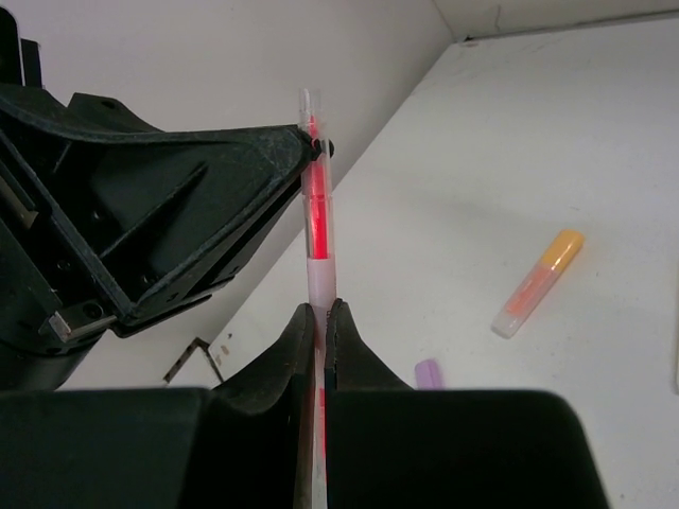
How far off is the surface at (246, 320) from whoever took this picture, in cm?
Approximately 67.8 cm.

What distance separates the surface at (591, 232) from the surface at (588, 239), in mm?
That's roughly 8 mm.

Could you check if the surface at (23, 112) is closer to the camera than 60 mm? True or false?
False.

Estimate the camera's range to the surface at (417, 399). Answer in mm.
The surface at (417, 399) sits about 33 mm away.

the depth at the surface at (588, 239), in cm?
Roughly 39.6 cm.

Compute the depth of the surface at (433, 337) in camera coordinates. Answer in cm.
44.3 cm, roughly.

